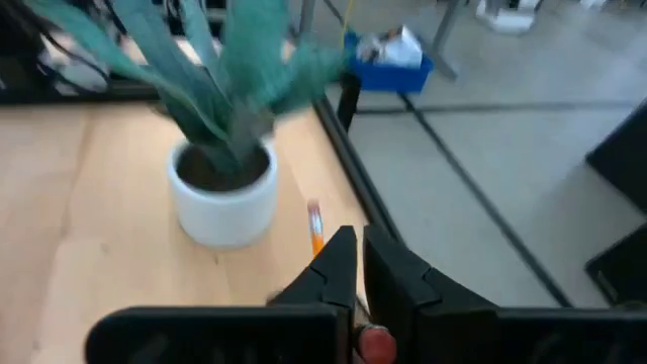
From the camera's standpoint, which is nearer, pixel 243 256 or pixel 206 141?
pixel 206 141

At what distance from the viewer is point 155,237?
0.315 meters

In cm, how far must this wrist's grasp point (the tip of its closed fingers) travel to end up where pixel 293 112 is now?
16.3

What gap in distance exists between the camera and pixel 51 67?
1.336ft

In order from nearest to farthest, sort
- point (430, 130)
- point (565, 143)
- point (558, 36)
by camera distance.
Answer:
point (430, 130) < point (565, 143) < point (558, 36)

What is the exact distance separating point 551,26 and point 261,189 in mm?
4972

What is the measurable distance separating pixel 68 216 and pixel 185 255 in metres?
0.121

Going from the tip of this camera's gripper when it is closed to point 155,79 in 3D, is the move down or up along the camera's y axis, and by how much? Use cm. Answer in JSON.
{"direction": "up", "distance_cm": 8.1}

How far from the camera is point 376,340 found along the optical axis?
69 millimetres

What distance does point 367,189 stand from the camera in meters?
0.385

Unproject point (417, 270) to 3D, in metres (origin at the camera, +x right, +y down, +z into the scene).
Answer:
(0.020, 0.019, 0.072)

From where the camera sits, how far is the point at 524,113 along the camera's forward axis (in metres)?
2.376

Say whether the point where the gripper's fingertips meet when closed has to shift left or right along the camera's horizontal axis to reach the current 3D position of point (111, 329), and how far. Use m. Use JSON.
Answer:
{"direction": "left", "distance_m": 0.034}

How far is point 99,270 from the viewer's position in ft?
0.932

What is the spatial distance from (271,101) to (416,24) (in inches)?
130.60

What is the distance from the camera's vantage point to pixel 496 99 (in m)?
2.450

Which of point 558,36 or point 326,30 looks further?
point 558,36

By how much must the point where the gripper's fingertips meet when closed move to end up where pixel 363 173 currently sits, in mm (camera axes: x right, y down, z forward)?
(37, -31, 292)

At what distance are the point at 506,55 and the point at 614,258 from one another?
91.93 inches

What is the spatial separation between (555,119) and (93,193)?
9.438 ft

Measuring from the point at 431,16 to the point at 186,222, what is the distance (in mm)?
3660

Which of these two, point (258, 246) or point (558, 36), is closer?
point (258, 246)

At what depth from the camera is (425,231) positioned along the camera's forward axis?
1474 mm

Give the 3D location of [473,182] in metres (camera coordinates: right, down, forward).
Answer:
(0.806, -0.007, 1.766)

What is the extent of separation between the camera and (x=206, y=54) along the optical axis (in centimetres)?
24.2

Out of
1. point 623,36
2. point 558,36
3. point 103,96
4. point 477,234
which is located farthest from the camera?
point 623,36

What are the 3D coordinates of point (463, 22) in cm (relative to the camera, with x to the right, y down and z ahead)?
(149.7, -173.9, 350.3)
